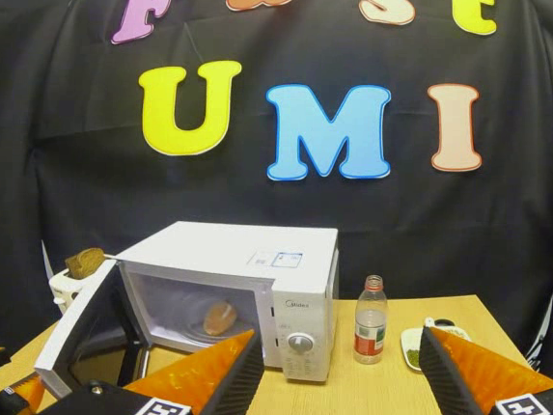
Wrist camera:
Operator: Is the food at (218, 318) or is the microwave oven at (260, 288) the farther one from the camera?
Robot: food
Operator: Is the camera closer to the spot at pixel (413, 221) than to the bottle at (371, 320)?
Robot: no
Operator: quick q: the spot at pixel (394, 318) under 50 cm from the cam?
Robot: no
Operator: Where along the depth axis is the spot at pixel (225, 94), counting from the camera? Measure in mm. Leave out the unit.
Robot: 836
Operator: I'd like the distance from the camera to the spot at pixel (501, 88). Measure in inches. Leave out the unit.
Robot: 28.0
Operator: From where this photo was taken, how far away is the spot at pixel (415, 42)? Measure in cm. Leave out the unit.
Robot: 73.7
